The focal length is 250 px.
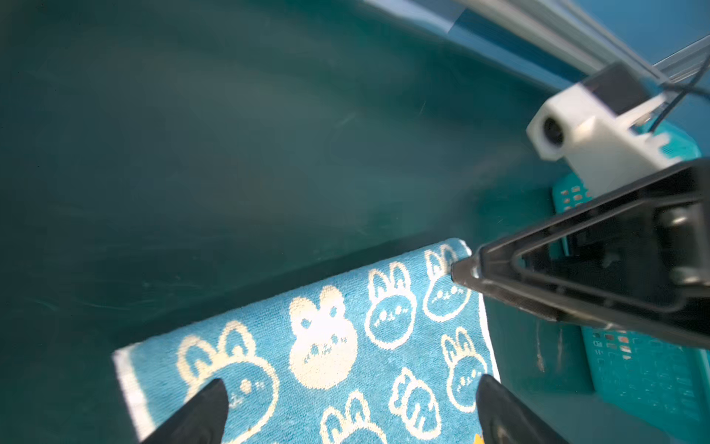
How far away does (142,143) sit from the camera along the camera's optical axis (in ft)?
0.483

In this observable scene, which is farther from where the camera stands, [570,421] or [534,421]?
[570,421]

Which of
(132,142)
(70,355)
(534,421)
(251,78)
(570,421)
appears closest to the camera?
(534,421)

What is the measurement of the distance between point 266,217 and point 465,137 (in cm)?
23.7

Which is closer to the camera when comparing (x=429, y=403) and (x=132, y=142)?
(x=132, y=142)

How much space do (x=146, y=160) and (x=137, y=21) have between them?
8.5 cm

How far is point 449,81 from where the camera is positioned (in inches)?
11.22

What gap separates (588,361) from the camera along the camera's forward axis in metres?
0.322

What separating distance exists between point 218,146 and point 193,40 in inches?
2.80

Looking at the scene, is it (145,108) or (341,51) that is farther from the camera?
(341,51)

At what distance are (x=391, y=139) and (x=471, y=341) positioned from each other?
7.45 inches

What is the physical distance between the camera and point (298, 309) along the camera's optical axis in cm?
16.6

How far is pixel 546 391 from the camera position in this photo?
0.913ft

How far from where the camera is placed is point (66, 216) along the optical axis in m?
0.128

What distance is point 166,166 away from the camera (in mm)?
151

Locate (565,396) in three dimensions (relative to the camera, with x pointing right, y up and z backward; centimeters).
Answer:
(25.4, -18.3, -29.3)

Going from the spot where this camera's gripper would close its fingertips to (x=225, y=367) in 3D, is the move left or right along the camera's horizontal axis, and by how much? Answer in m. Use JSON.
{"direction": "left", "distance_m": 0.073}

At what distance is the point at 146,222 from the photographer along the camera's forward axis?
0.142 metres

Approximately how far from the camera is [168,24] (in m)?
0.163

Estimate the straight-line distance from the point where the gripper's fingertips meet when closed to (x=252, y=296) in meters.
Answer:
0.093

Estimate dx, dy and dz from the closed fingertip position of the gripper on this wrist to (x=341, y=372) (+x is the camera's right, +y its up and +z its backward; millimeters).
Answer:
(-6, -41, -78)

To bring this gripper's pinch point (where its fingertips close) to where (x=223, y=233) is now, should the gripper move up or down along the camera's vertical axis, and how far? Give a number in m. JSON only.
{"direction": "up", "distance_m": 0.049}

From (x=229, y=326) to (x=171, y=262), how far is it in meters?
0.049

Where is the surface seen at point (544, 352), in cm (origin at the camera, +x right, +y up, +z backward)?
(22.4, -13.1, -28.8)

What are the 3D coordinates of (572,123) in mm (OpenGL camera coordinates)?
(128, 59, -144)

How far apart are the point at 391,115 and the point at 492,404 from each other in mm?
222

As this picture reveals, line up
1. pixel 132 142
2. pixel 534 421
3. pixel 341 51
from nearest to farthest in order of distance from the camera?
pixel 534 421
pixel 132 142
pixel 341 51
